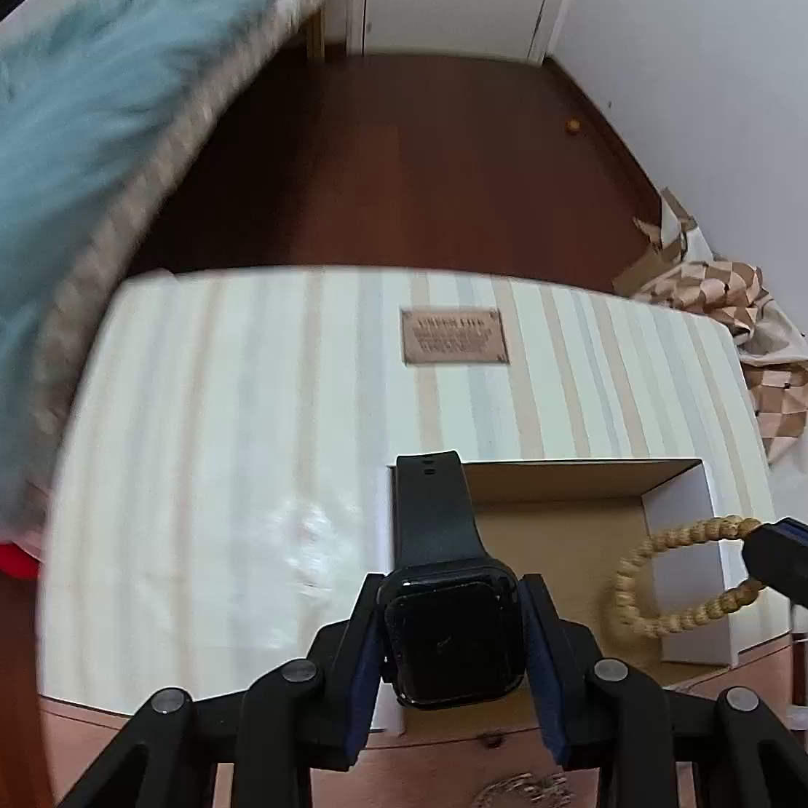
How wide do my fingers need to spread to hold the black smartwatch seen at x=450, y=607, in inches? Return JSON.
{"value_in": 1.2}
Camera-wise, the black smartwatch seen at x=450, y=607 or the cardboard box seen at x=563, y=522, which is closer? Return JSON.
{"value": "black smartwatch"}
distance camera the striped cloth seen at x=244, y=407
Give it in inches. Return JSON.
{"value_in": 10.7}
